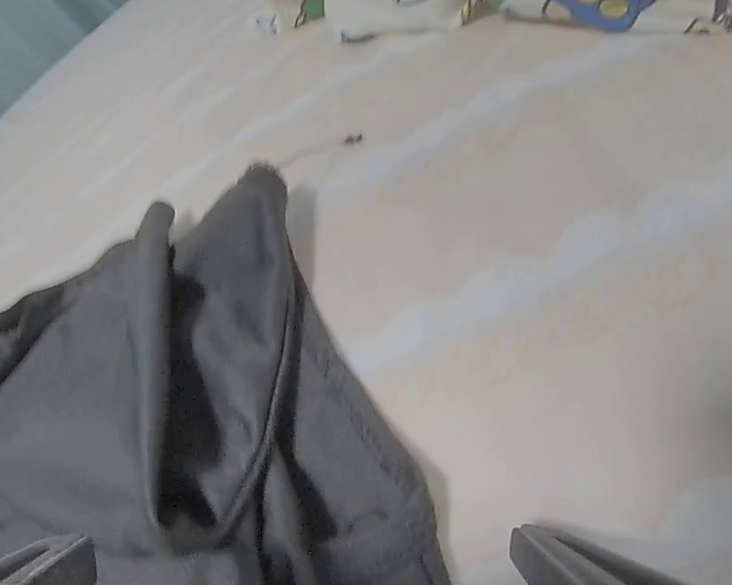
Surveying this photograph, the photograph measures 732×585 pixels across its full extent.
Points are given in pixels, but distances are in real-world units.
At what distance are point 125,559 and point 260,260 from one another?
0.112 m

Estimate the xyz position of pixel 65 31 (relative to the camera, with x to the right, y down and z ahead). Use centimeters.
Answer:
(-99.7, -92.4, 124.1)

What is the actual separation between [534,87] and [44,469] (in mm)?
243

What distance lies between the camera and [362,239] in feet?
0.545

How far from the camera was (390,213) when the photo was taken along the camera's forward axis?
167 mm

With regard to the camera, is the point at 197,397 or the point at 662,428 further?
the point at 197,397

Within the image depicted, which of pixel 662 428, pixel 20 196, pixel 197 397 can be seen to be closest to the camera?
pixel 662 428

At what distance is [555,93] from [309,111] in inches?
4.71

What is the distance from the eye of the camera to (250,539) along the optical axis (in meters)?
0.108

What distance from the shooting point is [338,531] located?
108mm

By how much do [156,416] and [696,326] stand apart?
0.490ft

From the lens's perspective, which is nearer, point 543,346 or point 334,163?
point 543,346

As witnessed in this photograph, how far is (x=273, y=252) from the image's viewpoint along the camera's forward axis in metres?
0.163

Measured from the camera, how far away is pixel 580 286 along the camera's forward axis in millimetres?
123

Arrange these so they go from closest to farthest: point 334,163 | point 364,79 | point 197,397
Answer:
1. point 197,397
2. point 334,163
3. point 364,79

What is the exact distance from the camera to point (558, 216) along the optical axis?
0.137m

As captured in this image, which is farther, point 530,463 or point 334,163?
point 334,163

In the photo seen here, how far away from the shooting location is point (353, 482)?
118 mm

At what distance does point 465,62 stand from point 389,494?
0.586 feet

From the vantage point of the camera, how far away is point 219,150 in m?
0.247

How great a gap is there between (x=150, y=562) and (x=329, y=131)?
0.620 ft

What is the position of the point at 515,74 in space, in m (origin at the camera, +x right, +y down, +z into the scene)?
(0.063, -0.088, 0.177)

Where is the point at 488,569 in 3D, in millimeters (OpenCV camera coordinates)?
(30, 62, 94)
